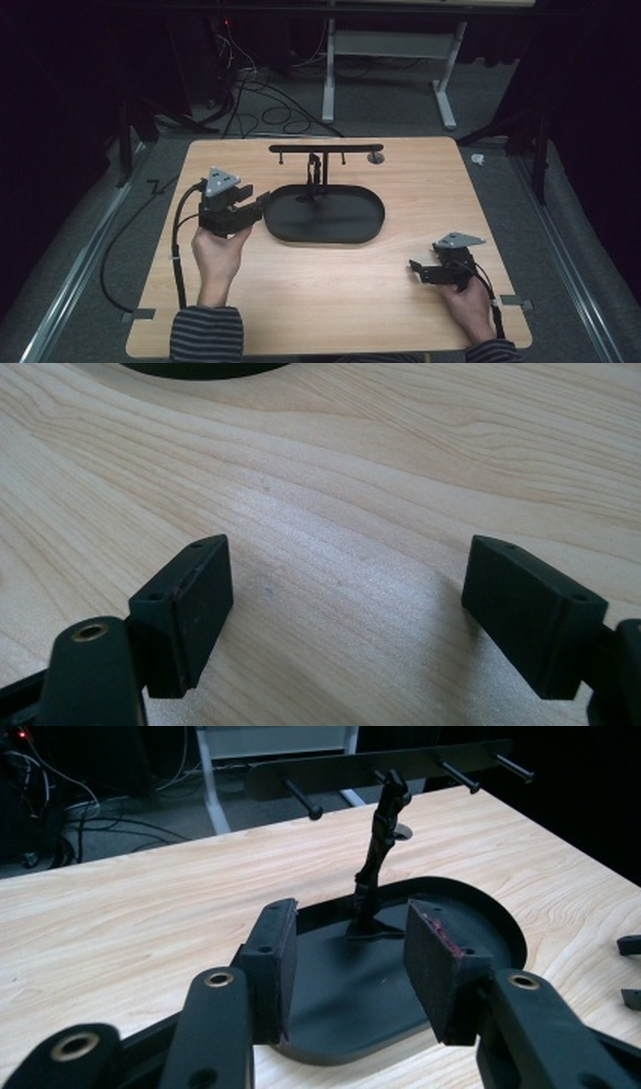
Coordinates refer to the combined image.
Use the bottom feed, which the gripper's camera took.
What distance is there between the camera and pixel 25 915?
0.35 metres

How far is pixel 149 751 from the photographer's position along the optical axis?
1.63 meters

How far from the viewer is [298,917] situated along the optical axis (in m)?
0.34

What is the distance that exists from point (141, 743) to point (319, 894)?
4.188 ft

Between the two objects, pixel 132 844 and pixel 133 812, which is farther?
pixel 133 812

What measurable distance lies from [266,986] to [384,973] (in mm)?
272

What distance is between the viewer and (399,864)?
0.45 meters

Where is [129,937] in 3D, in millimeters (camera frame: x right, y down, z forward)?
(-198, 31, 340)

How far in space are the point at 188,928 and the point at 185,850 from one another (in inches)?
5.42

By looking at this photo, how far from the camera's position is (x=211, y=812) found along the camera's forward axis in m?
1.59

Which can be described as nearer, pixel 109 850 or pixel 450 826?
pixel 450 826

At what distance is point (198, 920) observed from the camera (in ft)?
1.19

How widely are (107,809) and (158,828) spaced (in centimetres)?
30.7

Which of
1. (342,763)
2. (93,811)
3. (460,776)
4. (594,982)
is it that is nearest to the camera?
(342,763)

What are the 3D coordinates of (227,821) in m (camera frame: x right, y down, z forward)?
(-0.447, -0.415, 1.597)

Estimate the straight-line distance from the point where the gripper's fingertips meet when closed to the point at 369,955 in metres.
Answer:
0.24

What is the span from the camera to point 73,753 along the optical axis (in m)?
1.47

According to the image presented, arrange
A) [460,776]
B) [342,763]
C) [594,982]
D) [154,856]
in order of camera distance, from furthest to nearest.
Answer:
[154,856], [594,982], [460,776], [342,763]

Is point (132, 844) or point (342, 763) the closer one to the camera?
point (342, 763)

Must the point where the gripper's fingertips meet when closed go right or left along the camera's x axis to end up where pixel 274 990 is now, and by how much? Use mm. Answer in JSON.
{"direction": "left", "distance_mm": 21}

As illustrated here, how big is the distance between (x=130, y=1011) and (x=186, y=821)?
147.6 cm

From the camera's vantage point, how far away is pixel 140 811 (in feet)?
5.31

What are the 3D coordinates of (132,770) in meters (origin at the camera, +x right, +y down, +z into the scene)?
(-0.778, -0.569, 1.353)

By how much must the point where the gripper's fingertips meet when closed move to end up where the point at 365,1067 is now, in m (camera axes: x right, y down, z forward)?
(0.027, 0.126, 0.157)

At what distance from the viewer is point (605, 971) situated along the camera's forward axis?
1.159ft

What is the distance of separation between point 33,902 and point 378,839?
0.39 metres

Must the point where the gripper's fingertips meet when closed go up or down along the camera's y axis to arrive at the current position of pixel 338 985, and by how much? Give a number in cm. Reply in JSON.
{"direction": "down", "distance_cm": 6.9}
